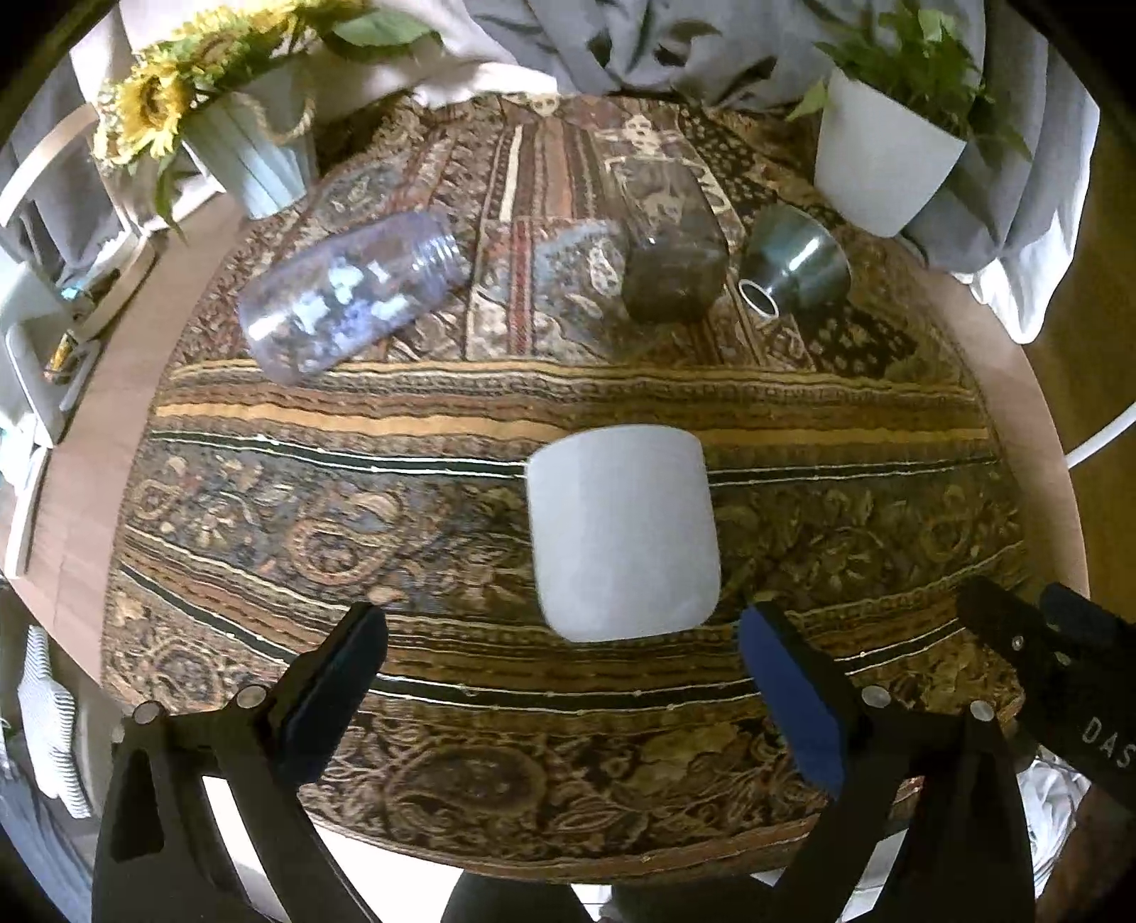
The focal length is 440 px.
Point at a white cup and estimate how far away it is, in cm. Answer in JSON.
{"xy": [625, 539], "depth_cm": 12.8}
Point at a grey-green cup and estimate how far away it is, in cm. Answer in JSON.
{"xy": [794, 267], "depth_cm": 20.6}
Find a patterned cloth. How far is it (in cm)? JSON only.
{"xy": [498, 747], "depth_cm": 15.5}
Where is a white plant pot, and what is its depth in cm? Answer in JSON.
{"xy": [262, 175], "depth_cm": 27.2}
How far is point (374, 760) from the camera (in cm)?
15.0
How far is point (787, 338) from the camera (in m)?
0.237
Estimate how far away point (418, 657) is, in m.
0.170
